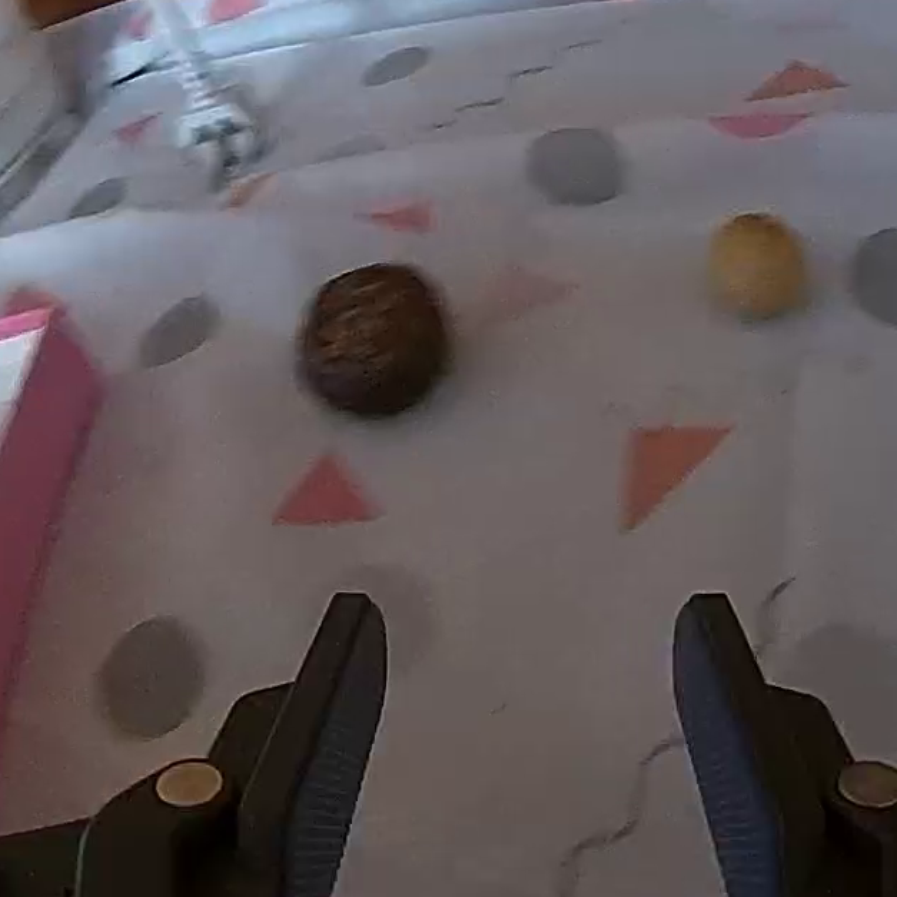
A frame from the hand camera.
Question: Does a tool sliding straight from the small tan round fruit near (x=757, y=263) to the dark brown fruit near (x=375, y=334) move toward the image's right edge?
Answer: No.

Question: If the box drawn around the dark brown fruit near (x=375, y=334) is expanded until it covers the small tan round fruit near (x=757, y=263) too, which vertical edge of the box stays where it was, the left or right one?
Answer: Left.

